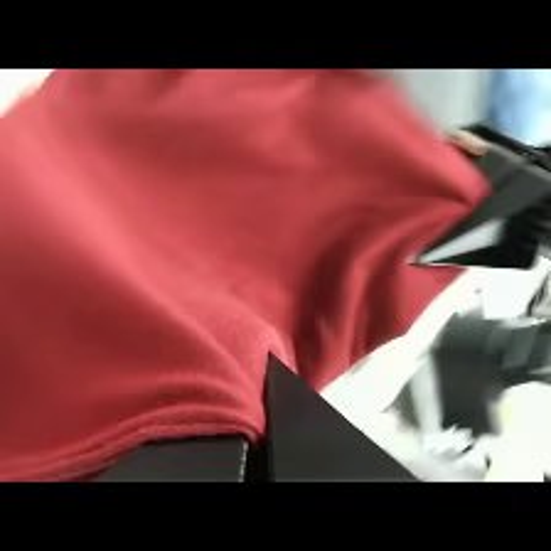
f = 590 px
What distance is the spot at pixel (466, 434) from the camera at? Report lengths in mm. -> 712 millimetres.
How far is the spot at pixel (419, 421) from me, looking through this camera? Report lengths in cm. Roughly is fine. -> Roughly 69 centimetres from the viewpoint.
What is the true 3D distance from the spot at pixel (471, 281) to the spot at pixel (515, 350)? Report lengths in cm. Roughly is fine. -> Looks like 15 centimetres.
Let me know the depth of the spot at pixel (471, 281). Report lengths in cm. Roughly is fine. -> That's 77 centimetres.
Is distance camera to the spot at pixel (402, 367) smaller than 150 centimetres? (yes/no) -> yes
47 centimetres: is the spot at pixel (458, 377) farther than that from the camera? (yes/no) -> yes
